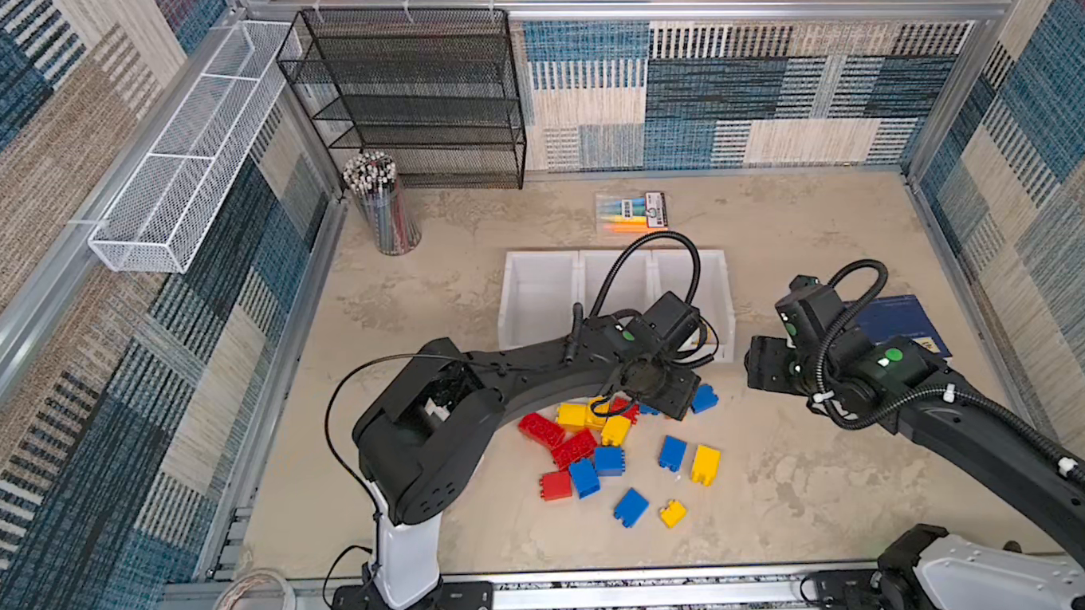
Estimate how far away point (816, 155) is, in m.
1.24
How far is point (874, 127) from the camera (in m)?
1.19
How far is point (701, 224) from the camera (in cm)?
115.1
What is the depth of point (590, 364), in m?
0.60
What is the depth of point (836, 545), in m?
0.80
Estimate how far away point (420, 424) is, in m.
0.51
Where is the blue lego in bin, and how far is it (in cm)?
(587, 482), 83.2 cm
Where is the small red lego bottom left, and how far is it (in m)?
(556, 485), 0.847 m
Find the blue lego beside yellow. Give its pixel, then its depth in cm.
(672, 452), 87.2 cm
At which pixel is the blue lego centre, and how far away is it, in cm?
(609, 461), 85.1 cm
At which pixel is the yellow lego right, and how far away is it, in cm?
(706, 461), 84.3 cm
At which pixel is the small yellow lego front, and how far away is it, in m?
(674, 513), 0.818 m
